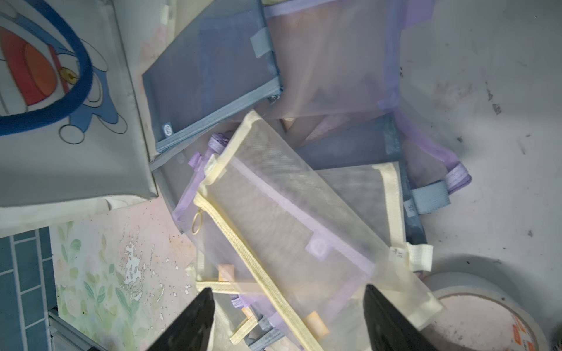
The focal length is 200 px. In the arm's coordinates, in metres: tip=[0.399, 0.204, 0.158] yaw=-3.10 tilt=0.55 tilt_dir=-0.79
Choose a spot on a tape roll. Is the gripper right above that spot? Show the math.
Tape roll: at (457, 287)
Spot straight below the gripper: (323, 235)
Offset right in the picture: about 0.109 m
Offset up in the picture: about -0.037 m
Picture right, in the arm's axes = (cos(yaw), sin(yaw)) = (cos(-3.10), sin(-3.10)) = (-0.999, -0.042)
Picture up, in the arm's axes = (-sin(yaw), cos(yaw)) = (0.042, -0.999)
Move = offset right * picture right + offset up * picture up = 0.109 * (-0.999, -0.042) + (-0.037) * (0.042, -0.999) = (-0.110, 0.032) m
Target = tip + move = (0.399, 0.204) + (-0.110, 0.032) = (0.289, 0.236) m
Distance to move = sqrt((-0.110)^2 + 0.032^2) = 0.115 m
Lined up (within 0.02 m)? 0.115 >= 0.02, so no
